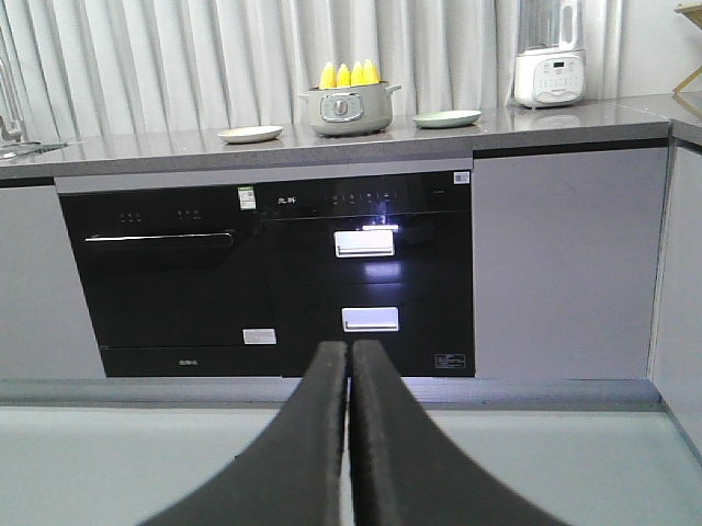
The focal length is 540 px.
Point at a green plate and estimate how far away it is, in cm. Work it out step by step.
Pixel: (449, 117)
Endpoints: (414, 121), (479, 118)
Span in the image = √((479 − 414)² + (121 − 118)²) = 65 px
Actual span ≈ 18.0 cm
Depth = focal length × actual span ÷ span in the image = 540 × 18.0 ÷ 65 = 149.5 cm
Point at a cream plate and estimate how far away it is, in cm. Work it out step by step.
Pixel: (250, 134)
Endpoints: (220, 137), (281, 132)
Span in the image = √((281 − 220)² + (137 − 132)²) = 61 px
Actual span ≈ 17.6 cm
Depth = focal length × actual span ÷ span in the image = 540 × 17.6 ÷ 61 = 155.8 cm
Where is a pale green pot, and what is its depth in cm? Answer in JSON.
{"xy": [349, 111], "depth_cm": 147.0}
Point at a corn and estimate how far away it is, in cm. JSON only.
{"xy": [346, 76], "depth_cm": 163.6}
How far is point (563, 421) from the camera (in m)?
1.576
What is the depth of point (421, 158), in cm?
139.5
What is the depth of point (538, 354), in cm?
155.1
